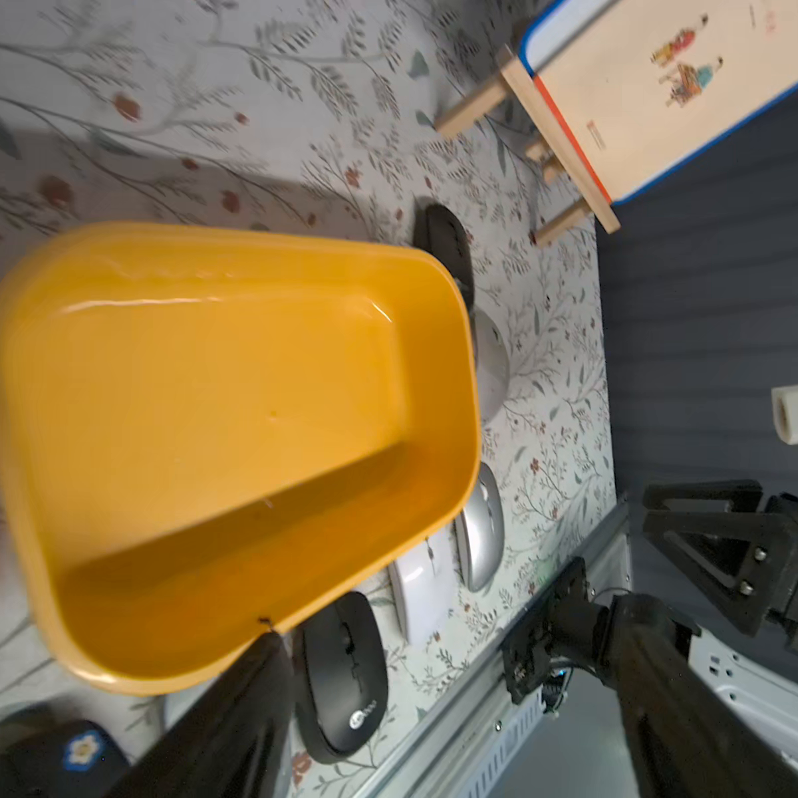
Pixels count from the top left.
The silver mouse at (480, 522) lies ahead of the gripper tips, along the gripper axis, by 0.24 meters.
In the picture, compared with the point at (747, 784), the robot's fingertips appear higher.
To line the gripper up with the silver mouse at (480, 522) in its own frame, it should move 0.03 meters to the right and 0.18 meters down.
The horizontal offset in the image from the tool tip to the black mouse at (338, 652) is 0.07 meters to the left.
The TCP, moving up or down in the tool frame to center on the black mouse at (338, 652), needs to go 0.16 meters down.
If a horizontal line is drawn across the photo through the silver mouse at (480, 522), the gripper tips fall below it.
